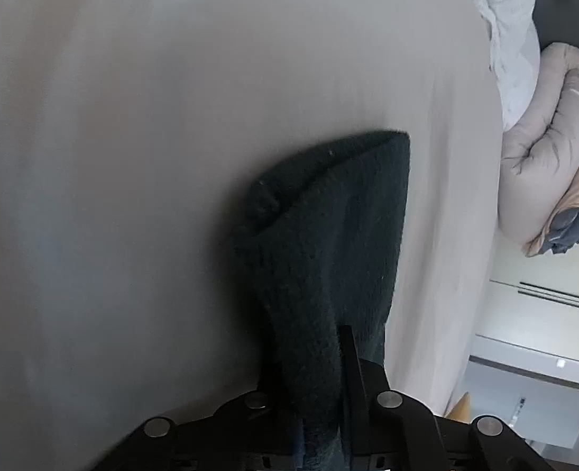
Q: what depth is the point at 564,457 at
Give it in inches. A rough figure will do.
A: approximately 83 inches
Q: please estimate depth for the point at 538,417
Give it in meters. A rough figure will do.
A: approximately 2.28 meters
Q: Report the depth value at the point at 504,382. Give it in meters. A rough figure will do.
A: approximately 2.58 meters
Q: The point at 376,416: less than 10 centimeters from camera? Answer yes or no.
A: yes
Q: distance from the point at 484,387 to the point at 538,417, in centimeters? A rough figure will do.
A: approximately 77 centimeters
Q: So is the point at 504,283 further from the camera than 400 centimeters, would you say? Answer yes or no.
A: no
